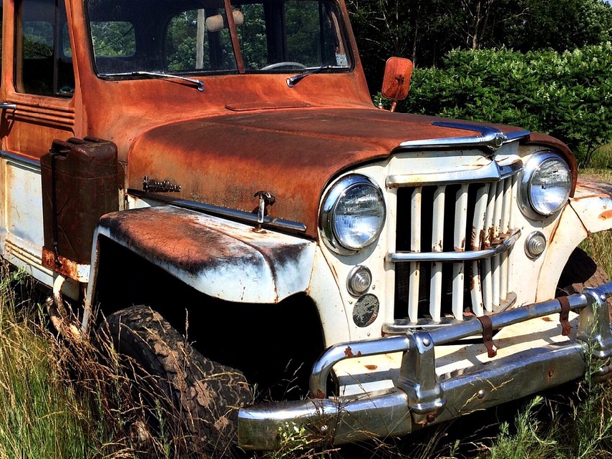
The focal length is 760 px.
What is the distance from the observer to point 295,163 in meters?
2.49

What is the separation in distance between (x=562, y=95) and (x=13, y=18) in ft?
31.1

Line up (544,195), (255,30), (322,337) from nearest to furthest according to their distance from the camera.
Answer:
(322,337)
(544,195)
(255,30)

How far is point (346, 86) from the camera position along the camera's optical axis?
4017 mm

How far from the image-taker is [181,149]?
290cm

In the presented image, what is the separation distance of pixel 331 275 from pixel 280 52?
179 cm

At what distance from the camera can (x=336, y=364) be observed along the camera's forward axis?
2398mm

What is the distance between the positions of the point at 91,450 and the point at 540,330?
1.63 m

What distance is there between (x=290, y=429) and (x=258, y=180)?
2.82ft

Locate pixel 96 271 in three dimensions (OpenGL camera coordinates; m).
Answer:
(-0.76, -0.15, -2.74)

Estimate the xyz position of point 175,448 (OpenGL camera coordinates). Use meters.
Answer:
(-0.39, -0.66, -2.30)

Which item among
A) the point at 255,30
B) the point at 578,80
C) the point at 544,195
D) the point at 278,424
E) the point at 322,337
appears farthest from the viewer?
the point at 578,80

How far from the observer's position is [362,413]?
2161 millimetres

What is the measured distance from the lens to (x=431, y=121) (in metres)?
3.00

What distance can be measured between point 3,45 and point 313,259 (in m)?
2.41

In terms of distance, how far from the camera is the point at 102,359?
8.98ft

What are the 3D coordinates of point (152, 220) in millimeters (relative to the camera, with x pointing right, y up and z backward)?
(-526, 29, -2592)

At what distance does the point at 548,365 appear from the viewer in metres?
2.53

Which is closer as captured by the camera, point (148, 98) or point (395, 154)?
point (395, 154)

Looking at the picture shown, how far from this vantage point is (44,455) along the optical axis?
8.10 feet

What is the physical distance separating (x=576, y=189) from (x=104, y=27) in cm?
216

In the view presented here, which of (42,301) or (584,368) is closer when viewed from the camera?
(584,368)
